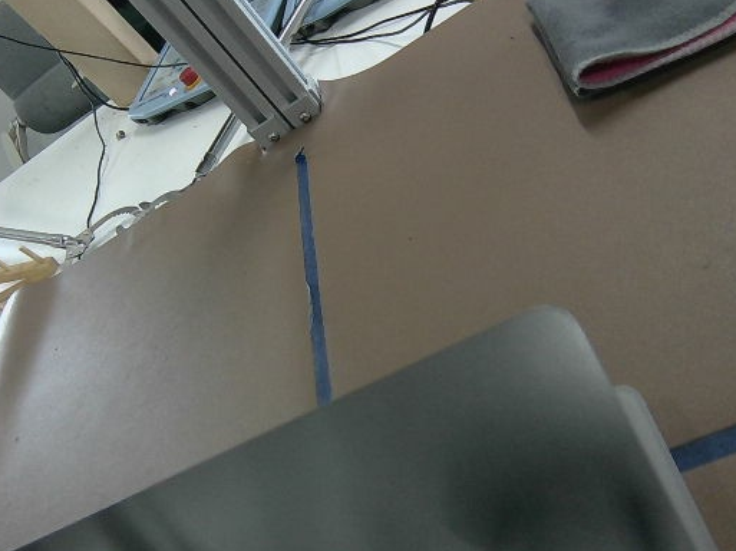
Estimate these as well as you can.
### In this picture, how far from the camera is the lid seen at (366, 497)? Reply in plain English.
I'd estimate 9.8 inches.

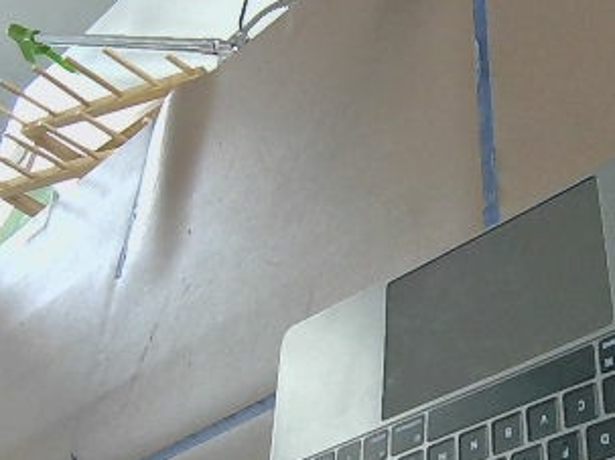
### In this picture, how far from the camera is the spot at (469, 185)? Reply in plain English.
I'd estimate 20.4 inches.

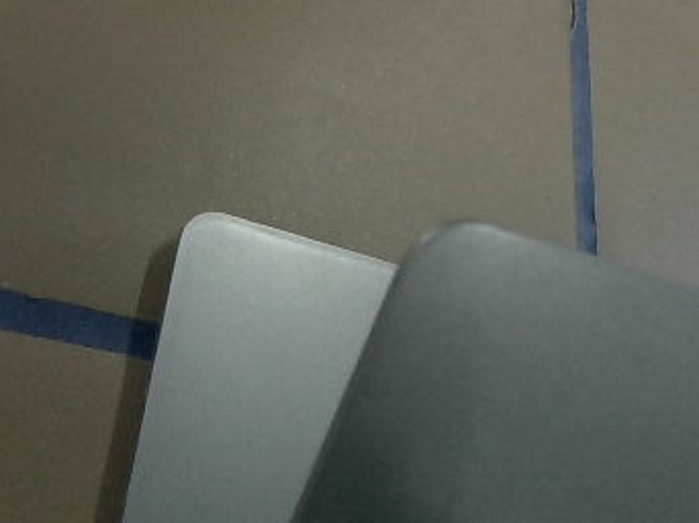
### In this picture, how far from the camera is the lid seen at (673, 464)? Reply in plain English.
I'd estimate 6.2 inches.

